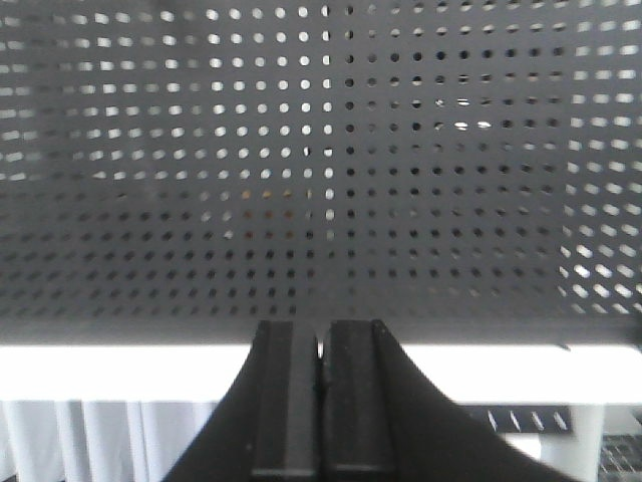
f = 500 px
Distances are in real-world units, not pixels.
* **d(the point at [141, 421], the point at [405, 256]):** 106 cm.
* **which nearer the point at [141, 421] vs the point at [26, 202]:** The point at [26, 202].
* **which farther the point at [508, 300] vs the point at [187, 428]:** The point at [187, 428].
